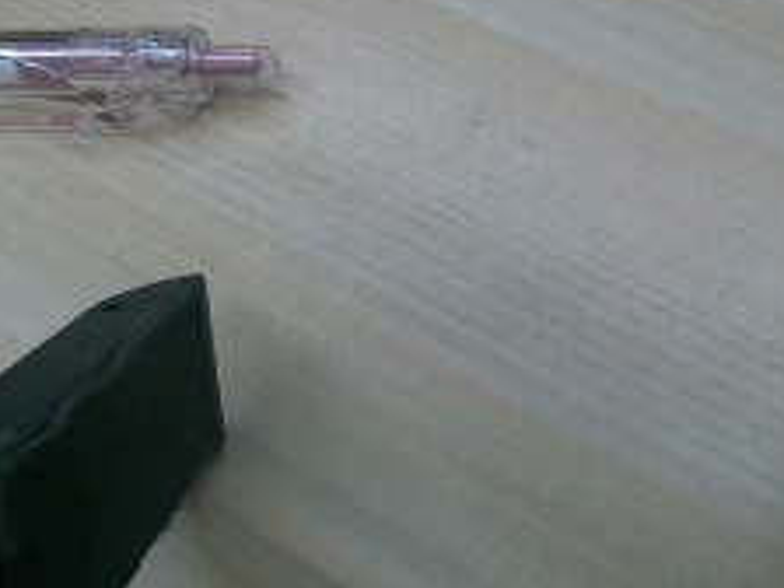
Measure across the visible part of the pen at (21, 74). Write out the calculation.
Actual size ≈ 1.4 cm
Endpoints: (21, 33), (23, 127)
Apparent size = √((23 - 21)² + (127 - 33)²) = 94 px
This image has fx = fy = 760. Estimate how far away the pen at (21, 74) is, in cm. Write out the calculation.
Distance = focal length × actual size / apparent size = 760 × 1.4 / 94 = 11.3 cm
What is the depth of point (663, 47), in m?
0.127
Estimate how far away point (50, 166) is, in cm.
11.5
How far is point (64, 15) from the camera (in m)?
0.130
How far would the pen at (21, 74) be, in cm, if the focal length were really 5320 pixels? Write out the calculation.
Distance = focal length × actual size / apparent size = 5320 × 1.4 / 94 = 79.2 cm
